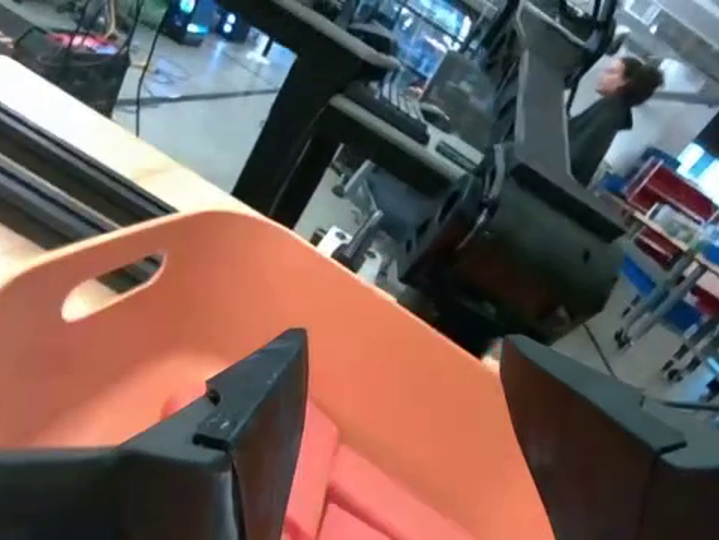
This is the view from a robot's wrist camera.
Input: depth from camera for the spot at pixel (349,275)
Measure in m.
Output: Around 0.211 meters.
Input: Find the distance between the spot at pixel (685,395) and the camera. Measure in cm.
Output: About 351.5 centimeters.
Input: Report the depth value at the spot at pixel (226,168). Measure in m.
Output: 2.629 meters from the camera.
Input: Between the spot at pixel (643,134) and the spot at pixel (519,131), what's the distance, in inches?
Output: Just about 211.9 inches.
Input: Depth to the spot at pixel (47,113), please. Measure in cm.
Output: About 35.7 centimeters from the camera.
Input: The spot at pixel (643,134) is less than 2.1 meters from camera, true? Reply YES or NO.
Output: NO
